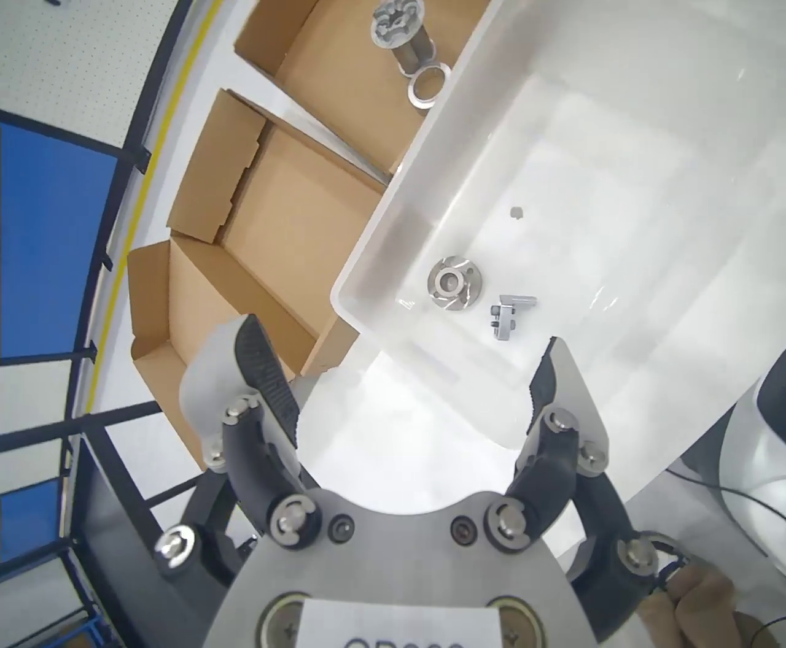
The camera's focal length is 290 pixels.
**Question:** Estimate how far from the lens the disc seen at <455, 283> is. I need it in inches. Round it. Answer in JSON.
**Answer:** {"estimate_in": 11}

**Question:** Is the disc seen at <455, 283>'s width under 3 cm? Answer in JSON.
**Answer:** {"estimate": false}

